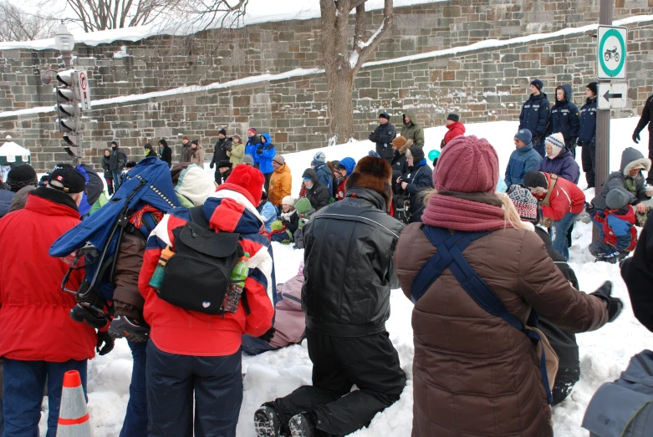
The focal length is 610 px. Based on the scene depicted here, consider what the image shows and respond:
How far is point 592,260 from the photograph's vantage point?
7.33m

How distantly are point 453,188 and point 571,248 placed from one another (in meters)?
6.18

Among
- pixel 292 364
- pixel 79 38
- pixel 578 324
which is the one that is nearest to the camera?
pixel 578 324

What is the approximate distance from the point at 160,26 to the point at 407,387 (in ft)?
60.7

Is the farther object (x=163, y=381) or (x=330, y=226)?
(x=330, y=226)

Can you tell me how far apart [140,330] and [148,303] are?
0.26 m

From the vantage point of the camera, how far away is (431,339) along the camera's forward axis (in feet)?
8.25

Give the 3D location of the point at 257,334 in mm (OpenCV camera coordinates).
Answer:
(-363, 615, 3207)

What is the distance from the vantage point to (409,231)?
8.59ft

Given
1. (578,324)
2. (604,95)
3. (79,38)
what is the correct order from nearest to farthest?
1. (578,324)
2. (604,95)
3. (79,38)

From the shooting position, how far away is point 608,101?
6801 millimetres

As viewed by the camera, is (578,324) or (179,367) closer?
(578,324)

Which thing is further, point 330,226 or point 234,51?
point 234,51

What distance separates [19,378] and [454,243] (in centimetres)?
252

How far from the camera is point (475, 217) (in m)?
2.40

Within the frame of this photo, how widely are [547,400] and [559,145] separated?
5.76 metres

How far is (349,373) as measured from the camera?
11.8 ft

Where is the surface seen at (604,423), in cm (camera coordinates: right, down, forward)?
(89, 66, 195)

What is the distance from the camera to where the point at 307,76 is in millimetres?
19703

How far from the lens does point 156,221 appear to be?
11.0ft

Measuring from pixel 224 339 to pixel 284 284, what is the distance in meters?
2.29

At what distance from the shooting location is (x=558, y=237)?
23.2ft

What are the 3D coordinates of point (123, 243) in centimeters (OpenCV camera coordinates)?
(-110, 14, 329)
